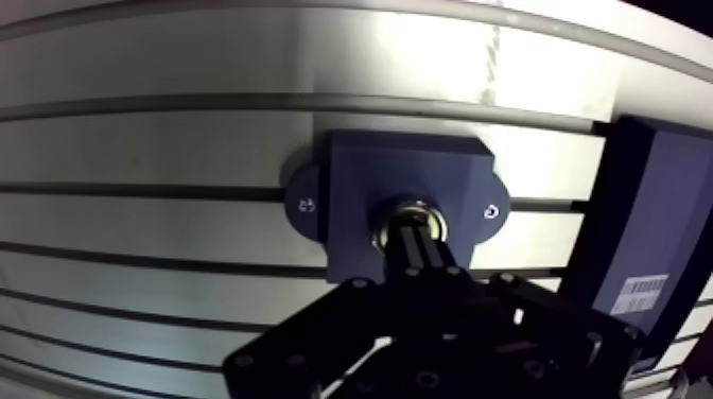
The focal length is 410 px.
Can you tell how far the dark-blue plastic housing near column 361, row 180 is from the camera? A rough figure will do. 18 centimeters
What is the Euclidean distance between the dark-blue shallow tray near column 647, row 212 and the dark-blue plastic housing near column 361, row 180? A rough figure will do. 20 centimeters
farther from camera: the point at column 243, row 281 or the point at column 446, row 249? The point at column 243, row 281
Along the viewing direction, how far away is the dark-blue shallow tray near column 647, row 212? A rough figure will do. 21 centimeters
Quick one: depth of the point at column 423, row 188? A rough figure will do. 18 centimeters
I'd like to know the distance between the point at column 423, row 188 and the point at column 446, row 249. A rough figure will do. 3 centimeters
